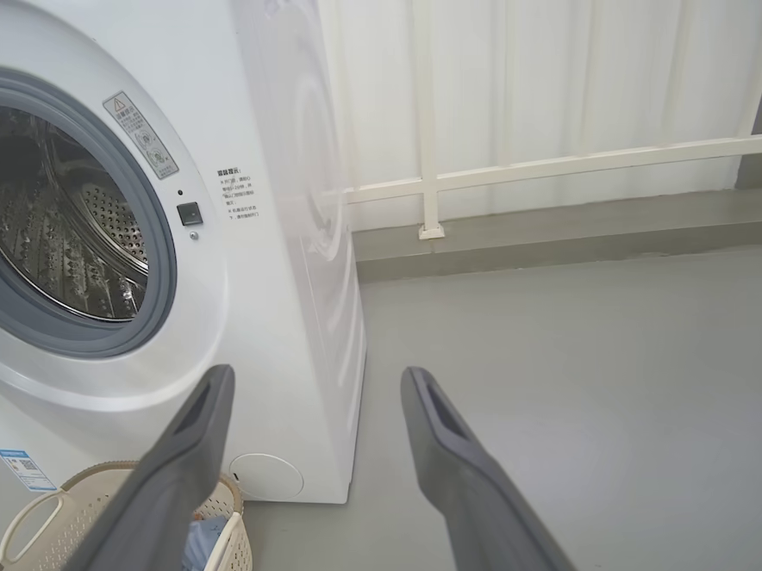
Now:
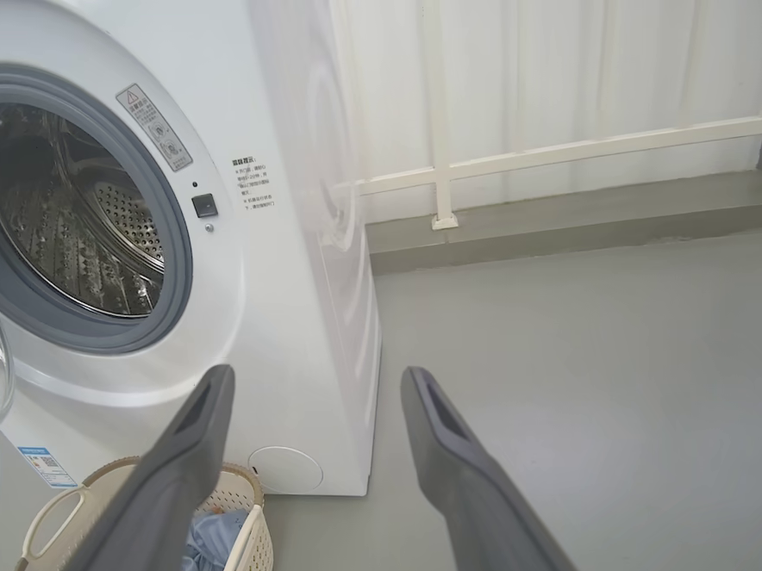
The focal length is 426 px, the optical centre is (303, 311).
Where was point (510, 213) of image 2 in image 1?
[496, 224]
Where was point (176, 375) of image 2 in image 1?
[158, 380]
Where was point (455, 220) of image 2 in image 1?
[442, 231]
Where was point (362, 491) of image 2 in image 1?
[343, 499]
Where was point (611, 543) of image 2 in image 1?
[584, 553]
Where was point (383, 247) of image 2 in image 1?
[369, 255]
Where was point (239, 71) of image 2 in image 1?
[226, 82]
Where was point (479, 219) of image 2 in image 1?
[465, 230]
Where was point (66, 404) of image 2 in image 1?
[47, 407]
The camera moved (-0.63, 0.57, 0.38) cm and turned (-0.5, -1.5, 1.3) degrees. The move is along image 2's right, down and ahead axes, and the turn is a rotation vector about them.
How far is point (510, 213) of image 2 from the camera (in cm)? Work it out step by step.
In image 1: (496, 224)
Lens distortion: small
With the camera's turn undone = (496, 224) rotated by (0.5, 1.5, -1.3) degrees = (508, 214)
Parallax in x = 508 - 510 = -2 px, too small to triangulate
Estimated depth ≈ 114.6 cm
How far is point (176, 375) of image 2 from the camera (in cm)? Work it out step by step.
In image 1: (158, 380)
Lens distortion: small
With the camera's turn undone = (158, 380) rotated by (0.5, 1.5, -1.3) degrees = (172, 379)
Parallax in x = 172 - 176 = -4 px, too small to triangulate
Estimated depth ≈ 55.7 cm
